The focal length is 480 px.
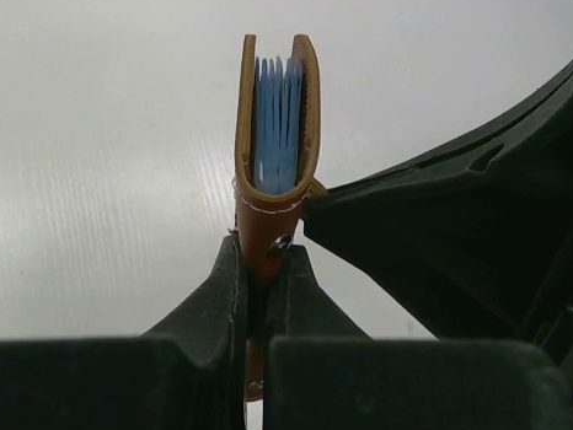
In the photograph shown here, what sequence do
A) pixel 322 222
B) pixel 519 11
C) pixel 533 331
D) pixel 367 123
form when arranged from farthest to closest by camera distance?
pixel 519 11
pixel 367 123
pixel 322 222
pixel 533 331

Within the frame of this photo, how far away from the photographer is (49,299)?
30.1cm

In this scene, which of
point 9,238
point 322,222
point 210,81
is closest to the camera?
point 322,222

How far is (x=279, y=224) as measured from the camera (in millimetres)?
106

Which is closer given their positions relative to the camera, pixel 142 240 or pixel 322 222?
pixel 322 222

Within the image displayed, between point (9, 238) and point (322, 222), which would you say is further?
point (9, 238)

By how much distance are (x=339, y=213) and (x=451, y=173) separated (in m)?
0.041

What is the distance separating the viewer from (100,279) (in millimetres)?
315

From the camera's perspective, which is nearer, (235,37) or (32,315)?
(32,315)

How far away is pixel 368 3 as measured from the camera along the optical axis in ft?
1.449

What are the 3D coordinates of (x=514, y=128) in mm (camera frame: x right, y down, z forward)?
(52, -20, 106)

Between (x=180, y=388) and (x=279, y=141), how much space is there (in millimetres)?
82

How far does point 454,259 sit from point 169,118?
268mm

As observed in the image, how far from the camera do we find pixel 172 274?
0.336 m

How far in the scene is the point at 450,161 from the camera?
0.401 ft

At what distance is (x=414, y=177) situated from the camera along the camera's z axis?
0.128 meters

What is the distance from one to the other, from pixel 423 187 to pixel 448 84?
0.394 metres

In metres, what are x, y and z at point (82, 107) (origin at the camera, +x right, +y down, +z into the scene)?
(-0.137, -0.072, 0.323)

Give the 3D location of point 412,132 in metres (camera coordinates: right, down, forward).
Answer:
(0.118, -0.078, 0.445)

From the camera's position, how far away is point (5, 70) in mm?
305

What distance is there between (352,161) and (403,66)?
0.384ft

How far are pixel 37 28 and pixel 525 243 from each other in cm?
32.8

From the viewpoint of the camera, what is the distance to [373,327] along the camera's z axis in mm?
400
